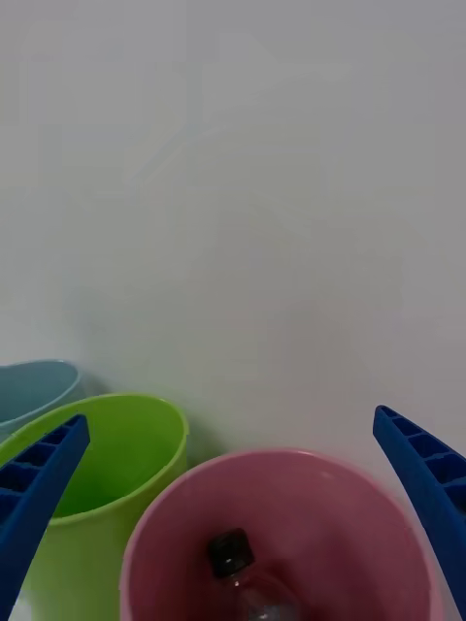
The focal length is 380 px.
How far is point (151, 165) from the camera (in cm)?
32.7
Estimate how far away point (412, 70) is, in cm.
20.0
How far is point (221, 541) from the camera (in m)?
0.281
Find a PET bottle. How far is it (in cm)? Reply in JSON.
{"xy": [233, 557], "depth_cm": 27.6}
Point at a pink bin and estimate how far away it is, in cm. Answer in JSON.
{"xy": [175, 506], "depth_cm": 26.0}
